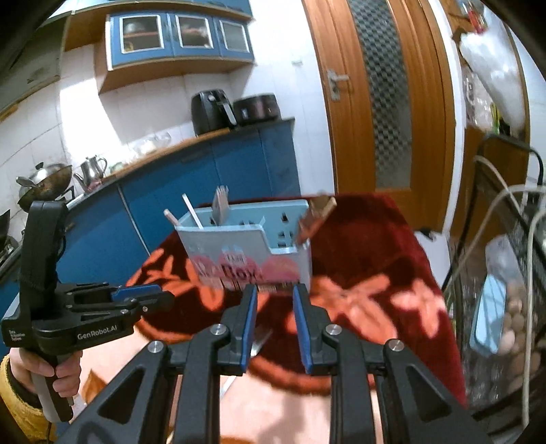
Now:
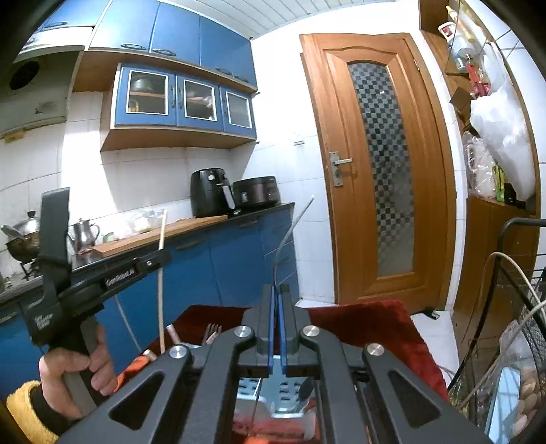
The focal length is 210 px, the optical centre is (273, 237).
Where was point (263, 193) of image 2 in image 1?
[263, 109]
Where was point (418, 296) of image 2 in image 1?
[416, 214]
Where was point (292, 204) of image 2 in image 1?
[293, 119]
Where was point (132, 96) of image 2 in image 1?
[126, 38]
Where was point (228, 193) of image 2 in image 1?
[228, 110]
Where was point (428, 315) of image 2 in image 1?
[425, 234]
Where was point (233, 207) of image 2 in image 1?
[234, 122]
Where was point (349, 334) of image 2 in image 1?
[339, 213]
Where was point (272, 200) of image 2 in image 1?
[272, 115]
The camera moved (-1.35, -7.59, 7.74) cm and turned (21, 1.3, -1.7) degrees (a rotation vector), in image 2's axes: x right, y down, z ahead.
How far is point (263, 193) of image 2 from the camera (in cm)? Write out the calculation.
In image 1: (263, 109)
Lens distortion: too large to triangulate
Depth ≈ 135.5 cm
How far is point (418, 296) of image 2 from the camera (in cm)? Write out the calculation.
In image 1: (416, 214)
Lens distortion: too large to triangulate
Depth ≈ 108.0 cm
